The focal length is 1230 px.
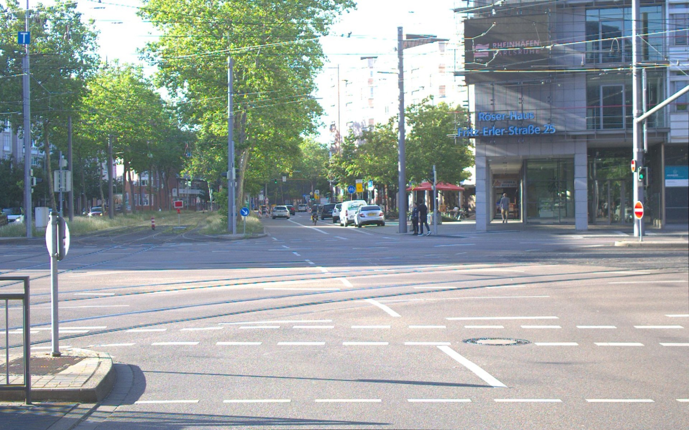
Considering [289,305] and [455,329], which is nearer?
[455,329]

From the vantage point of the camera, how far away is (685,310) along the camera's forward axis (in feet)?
57.7

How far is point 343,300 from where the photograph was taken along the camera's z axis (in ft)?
66.1

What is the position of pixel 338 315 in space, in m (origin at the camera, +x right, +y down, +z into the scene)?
(-0.04, 1.46, 17.23)

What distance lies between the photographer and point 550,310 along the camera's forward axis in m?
17.6

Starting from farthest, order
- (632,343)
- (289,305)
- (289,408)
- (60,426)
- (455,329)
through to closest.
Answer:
1. (289,305)
2. (455,329)
3. (632,343)
4. (289,408)
5. (60,426)

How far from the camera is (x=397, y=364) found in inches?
474

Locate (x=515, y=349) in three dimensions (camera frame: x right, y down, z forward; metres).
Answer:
(1.87, 1.49, 13.26)

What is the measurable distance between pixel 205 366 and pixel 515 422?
13.3ft

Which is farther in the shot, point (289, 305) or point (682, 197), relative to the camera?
point (682, 197)

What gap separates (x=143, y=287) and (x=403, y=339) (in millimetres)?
10228

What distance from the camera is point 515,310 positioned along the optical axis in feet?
58.0

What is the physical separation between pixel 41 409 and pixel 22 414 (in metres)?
0.22

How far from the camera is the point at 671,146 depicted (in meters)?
61.8

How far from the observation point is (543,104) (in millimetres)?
62893

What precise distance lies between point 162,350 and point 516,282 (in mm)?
11825

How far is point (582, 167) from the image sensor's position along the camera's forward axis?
2736 inches

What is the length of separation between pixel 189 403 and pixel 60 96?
6364 centimetres

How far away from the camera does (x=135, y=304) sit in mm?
19649

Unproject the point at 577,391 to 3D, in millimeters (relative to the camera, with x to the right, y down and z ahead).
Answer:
(1966, 1508, 10291)

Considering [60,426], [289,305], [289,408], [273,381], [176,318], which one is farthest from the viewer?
[289,305]

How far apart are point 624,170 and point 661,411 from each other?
194 ft

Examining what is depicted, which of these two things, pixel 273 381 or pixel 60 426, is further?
pixel 273 381
